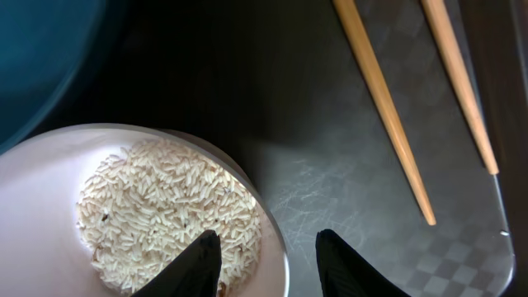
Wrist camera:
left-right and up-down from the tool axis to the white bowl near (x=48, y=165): left by 3.7 inches / up by 0.6 inches
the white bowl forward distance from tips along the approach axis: 1.1 inches
